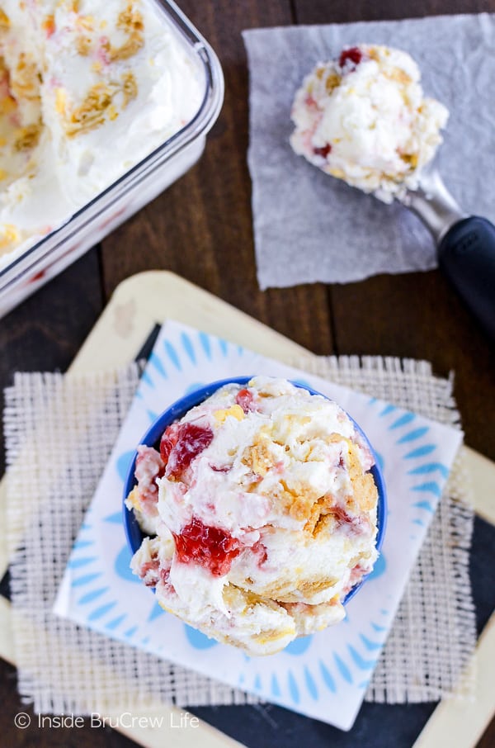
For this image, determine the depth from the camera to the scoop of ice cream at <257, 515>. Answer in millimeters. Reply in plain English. I'd estimate 388 mm.
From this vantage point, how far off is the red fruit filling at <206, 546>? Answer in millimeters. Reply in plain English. The depth is 394 mm.
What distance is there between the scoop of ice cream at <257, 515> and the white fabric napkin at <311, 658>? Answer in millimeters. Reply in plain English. It's about 121 mm.
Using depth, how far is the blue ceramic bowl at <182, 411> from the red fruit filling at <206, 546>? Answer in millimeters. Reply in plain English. Best guess: 68 mm.
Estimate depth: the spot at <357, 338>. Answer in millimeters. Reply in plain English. It's 511 mm away.
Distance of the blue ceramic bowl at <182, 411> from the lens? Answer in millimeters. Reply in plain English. The camera is 447 mm from the blue ceramic bowl at <182, 411>.
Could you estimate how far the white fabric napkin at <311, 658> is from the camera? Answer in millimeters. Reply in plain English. I'd estimate 485 mm.
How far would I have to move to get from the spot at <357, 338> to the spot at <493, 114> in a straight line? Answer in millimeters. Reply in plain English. Just about 112 mm.
